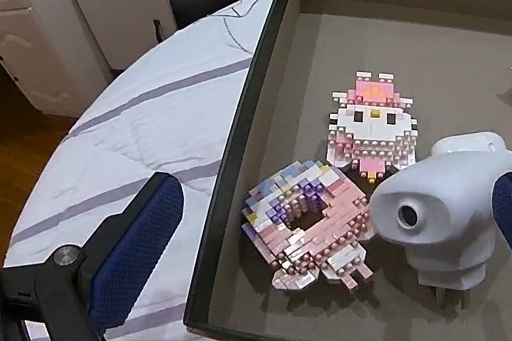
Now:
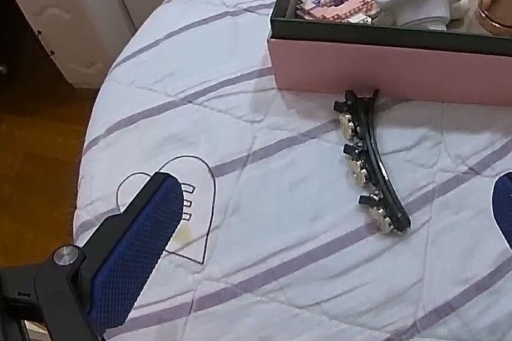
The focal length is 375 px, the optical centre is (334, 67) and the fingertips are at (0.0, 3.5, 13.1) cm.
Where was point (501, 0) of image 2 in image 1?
out of view
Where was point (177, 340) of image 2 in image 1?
out of view
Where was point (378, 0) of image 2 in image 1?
[380, 229]
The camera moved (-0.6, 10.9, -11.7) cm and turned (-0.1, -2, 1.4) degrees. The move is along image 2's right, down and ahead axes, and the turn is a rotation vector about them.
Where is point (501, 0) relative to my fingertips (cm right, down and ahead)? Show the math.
In image 1: out of view, so can't triangulate
Estimated depth ≈ 25.9 cm
Right of the camera ≈ 12.6 cm
Down from the camera ≈ -5.1 cm
From the fingertips = (right, down, depth) - fingertips = (12.6, -5.1, 25.9) - (0.0, 3.5, 13.1) = (12.6, -8.6, 12.8) cm
Would the fingertips close on that exact spot? no
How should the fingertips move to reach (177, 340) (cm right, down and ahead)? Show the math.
In image 1: out of view, so can't triangulate
Estimated depth ≈ 13.8 cm
Right of the camera ≈ -7.8 cm
Down from the camera ≈ 13.7 cm
From the fingertips = (right, down, depth) - fingertips = (-7.8, 13.7, 13.8) - (0.0, 3.5, 13.1) = (-7.8, 10.2, 0.7) cm
Would the fingertips close on that exact spot? no
